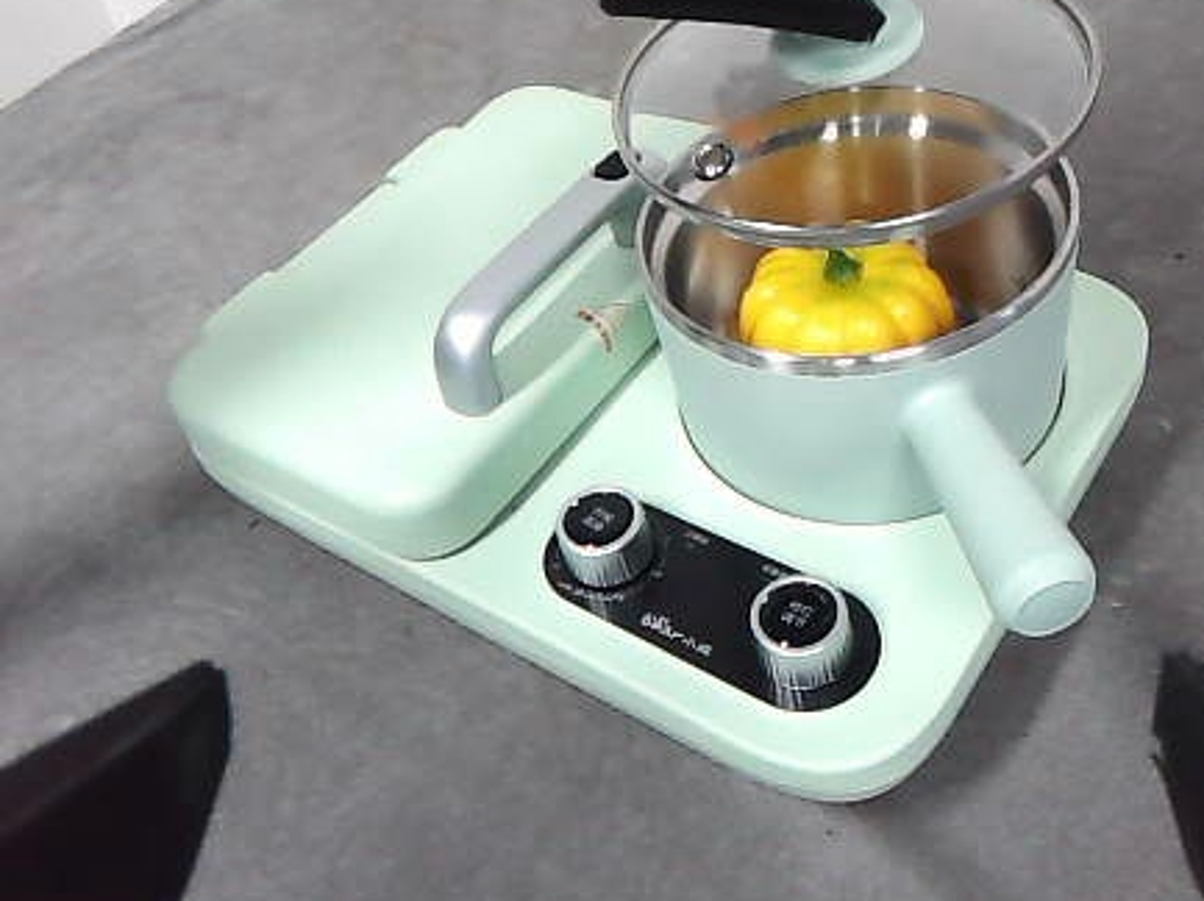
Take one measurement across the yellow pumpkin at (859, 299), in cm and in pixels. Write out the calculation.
Real size ≈ 8.1 cm
Opposite edges: (736, 306), (950, 295)
Apparent size = sqrt((950 - 736)^2 + (306 - 295)^2) = 214 px
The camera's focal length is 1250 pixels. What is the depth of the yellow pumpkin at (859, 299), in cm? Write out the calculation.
Distance from the camera = focal length * real size / apparent size = 1250 * 8.1 / 214 = 47.3 cm
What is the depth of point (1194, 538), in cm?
49.7
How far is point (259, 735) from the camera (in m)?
0.508
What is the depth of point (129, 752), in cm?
10.3
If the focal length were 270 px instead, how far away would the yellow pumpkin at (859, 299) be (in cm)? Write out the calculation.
Distance from the camera = focal length * real size / apparent size = 270 * 8.1 / 214 = 10.2 cm
